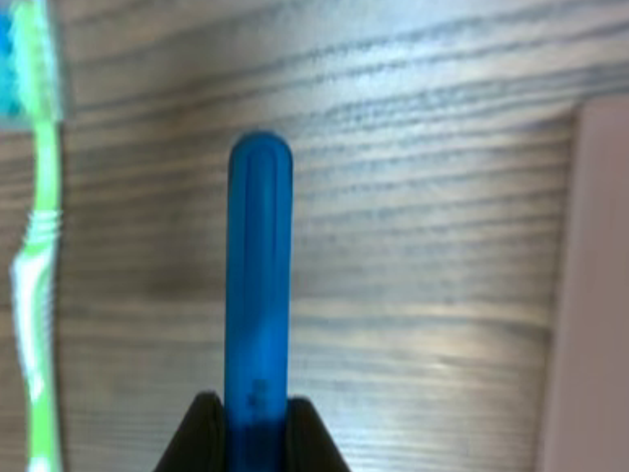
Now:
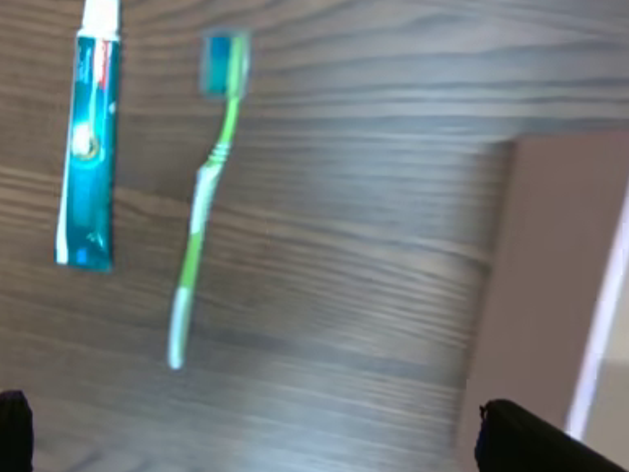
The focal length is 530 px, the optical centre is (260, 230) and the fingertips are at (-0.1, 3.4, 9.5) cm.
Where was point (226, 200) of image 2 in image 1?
[85, 298]
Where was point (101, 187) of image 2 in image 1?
out of view
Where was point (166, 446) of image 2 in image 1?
out of view
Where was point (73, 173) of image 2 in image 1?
out of view
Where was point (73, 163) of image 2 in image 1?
out of view
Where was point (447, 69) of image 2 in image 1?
out of view
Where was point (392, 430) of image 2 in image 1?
out of view
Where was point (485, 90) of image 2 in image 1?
[509, 26]
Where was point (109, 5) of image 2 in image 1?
out of view
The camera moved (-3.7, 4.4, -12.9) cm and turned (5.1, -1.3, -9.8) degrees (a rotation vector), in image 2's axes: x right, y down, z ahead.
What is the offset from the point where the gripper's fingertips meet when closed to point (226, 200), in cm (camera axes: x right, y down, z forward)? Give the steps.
Match in image 1: (85, 298)
Lens distortion: small
Corrected for the turn = (85, 298) rotated by (-5.1, 1.3, 9.8) degrees = (83, 316)
Parallax in x = 83 - 226 = -143 px
Pixels from centre = 83 - 260 = -177 px
Depth = (focal length × move right - pixels from centre × move ahead) / parallax = (530 × (-3.7) - (-177) × (-12.9)) / (-143) = (-1961 - 2283.3) / (-143) = -4244.3 / (-143) = 29.7 cm
Right of the camera = (x - centre x) × depth / focal length = (226 - 260) × 29.7 / 530 = -1.9 cm
Down from the camera = (y - centre y) × depth / focal length = (200 - 230) × 29.7 / 530 = -1.7 cm
Offset = (right, down, depth) - fingertips = (-1.9, -1.7, 29.7) - (-0.1, 3.4, 9.5) = (-1.8, -5.1, 20.2) cm
Would closing now pinch that exact spot? no
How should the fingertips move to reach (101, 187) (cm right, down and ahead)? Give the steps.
Match in image 1: out of view, so can't triangulate
Depth ≈ 28.4 cm
Right of the camera = (x - centre x) × depth / focal length = (101 - 260) × 28.4 / 530 = -8.5 cm
Down from the camera = (y - centre y) × depth / focal length = (187 - 230) × 28.4 / 530 = -2.3 cm
Offset = (right, down, depth) - fingertips = (-8.5, -2.3, 28.4) - (-0.1, 3.4, 9.5) = (-8.4, -5.7, 18.9) cm
Would closing now pinch that exact spot? no
